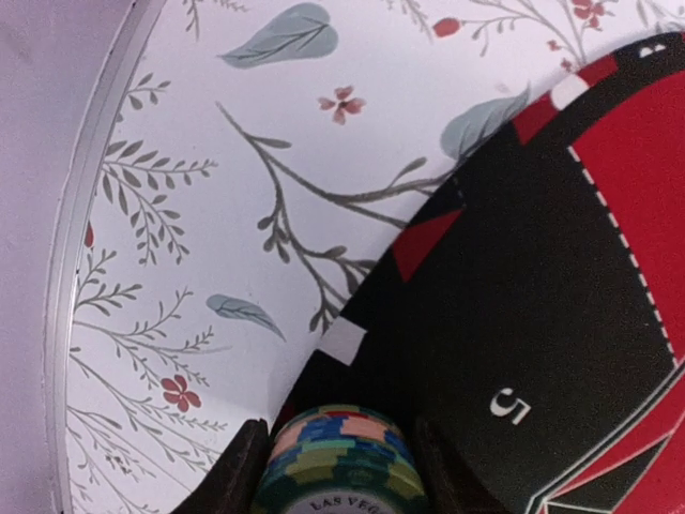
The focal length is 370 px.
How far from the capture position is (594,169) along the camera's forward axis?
84 millimetres

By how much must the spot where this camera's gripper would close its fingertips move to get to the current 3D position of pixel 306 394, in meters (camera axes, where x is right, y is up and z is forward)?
(-0.010, 0.011, 0.005)

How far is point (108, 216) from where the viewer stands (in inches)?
4.02

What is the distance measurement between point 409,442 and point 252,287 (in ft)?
0.204

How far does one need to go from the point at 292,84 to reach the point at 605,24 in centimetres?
10.1

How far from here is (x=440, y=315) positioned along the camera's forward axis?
9.3cm

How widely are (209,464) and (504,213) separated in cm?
12.4

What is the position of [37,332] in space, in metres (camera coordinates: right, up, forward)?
(-0.124, -0.033, 0.112)

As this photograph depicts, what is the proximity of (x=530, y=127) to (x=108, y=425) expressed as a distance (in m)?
0.176

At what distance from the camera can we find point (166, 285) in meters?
0.102

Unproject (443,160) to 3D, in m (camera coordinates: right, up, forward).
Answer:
(0.027, 0.024, 0.090)

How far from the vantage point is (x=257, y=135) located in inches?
3.70

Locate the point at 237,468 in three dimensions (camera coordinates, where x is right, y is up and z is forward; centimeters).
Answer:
(-2.2, -4.7, 6.7)

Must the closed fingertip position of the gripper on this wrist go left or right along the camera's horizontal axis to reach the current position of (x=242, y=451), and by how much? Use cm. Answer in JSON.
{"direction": "left", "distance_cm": 2.3}

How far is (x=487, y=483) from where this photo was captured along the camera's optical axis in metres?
0.097

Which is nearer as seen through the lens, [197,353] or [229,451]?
[229,451]

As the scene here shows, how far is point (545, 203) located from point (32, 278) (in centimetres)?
17.5

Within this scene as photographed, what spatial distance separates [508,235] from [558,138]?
31 millimetres

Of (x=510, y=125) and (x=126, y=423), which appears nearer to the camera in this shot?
(x=510, y=125)

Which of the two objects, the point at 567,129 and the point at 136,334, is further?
the point at 136,334

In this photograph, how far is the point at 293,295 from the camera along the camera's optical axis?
3.84 inches

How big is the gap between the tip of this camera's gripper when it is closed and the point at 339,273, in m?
0.046

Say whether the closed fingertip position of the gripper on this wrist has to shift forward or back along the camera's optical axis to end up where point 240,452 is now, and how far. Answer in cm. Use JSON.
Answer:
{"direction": "back", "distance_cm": 2.0}

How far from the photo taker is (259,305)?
3.90 inches

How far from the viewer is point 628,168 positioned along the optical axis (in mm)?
82
